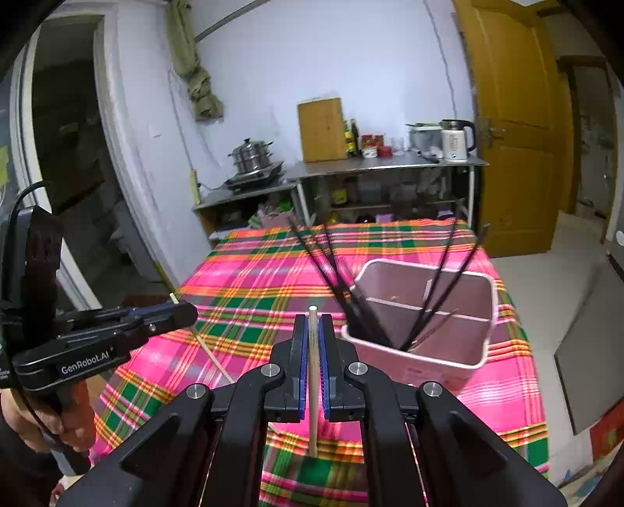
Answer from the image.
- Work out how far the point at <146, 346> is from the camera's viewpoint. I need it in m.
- 0.412 meters.
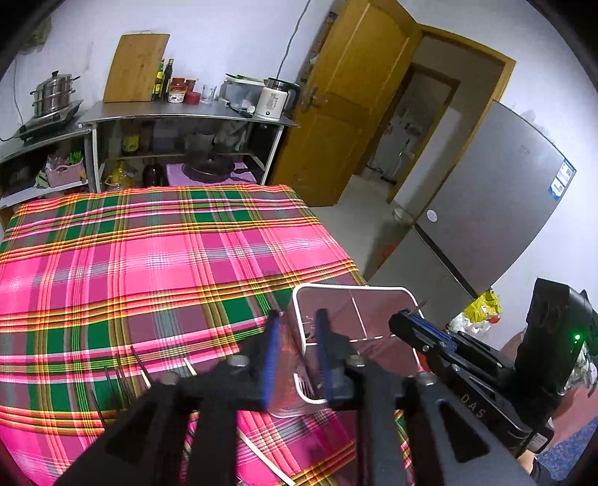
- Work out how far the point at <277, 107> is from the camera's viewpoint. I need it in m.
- 1.035 meters.
